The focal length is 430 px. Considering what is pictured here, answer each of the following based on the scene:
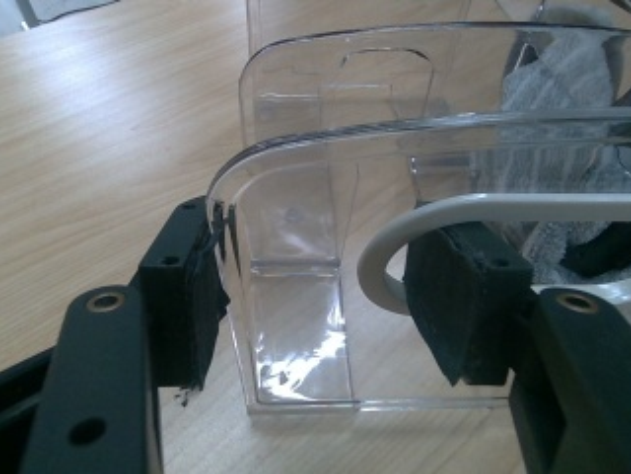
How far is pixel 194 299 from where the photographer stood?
0.262ft

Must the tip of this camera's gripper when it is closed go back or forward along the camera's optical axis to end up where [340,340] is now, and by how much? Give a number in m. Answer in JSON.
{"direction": "forward", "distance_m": 0.098}

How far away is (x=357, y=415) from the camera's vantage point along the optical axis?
18.5cm

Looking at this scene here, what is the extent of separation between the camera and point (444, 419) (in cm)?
18.6

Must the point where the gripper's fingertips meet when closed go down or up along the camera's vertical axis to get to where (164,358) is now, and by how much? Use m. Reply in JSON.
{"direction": "down", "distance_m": 0.028}

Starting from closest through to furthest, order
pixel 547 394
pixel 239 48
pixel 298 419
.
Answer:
pixel 547 394 < pixel 298 419 < pixel 239 48

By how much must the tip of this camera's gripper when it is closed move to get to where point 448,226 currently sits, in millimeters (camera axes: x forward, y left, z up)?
(-14, -30, -2)

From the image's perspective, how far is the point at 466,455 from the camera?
17.7 centimetres

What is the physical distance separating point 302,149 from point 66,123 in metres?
0.29

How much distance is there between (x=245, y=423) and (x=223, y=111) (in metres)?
0.22

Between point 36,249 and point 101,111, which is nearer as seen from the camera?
point 36,249

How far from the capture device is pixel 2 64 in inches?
13.77

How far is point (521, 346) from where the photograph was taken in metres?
0.08

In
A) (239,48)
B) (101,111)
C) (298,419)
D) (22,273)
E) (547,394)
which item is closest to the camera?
(547,394)

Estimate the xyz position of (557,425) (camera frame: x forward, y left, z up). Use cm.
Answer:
(7.1, -3.9, -3.1)

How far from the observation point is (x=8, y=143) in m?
0.29

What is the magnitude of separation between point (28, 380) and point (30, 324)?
0.543ft

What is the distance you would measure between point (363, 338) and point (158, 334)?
141 millimetres

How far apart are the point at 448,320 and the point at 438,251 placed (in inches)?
0.57

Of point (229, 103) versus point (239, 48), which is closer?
point (229, 103)

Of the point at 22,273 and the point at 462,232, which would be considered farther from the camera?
the point at 22,273

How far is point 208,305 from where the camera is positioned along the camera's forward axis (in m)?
0.09

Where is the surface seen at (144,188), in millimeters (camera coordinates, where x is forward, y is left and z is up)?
(264, 108, 31)

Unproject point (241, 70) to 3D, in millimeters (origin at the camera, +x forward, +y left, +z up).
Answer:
(353, 62, 139)

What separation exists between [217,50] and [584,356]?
0.38 m

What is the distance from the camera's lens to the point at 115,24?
397 millimetres

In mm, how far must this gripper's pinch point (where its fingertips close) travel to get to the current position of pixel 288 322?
112
